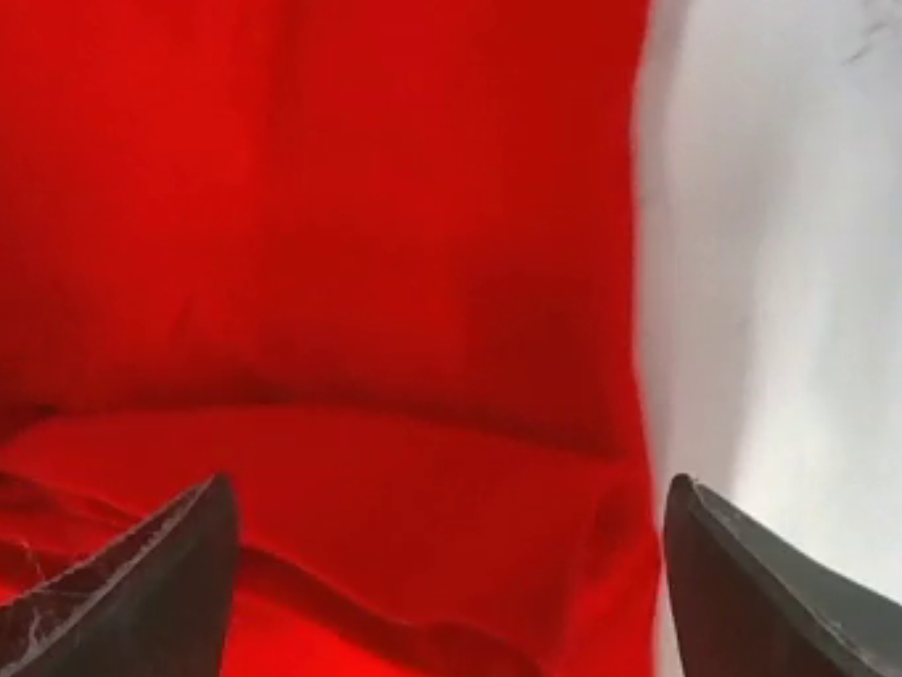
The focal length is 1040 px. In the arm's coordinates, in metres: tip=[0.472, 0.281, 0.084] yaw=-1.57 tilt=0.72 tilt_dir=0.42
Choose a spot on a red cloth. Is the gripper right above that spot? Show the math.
Red cloth: pixel (181, 70)
Going straight down, the gripper lands at: (550, 410)
Error right in the picture ≈ -0.076 m
Error up in the picture ≈ 0.066 m
Picture right, in the arm's axes = (cos(yaw), sin(yaw)) = (cos(-1.57), sin(-1.57)) = (0.001, -1.000)
Picture up, in the arm's axes = (-sin(yaw), cos(yaw)) = (1.000, 0.001)
Move = error right · picture right + error up · picture up = -0.076 · (0.001, -1.000) + 0.066 · (1.000, 0.001) = (0.066, 0.076) m
Goal = tip + move = (0.472, 0.281) + (0.066, 0.076) = (0.538, 0.357) m
Distance to move = √(0.066² + 0.076²) = 0.101 m
Lined up (within 0.02 m)? 0.101 ≥ 0.02, so no
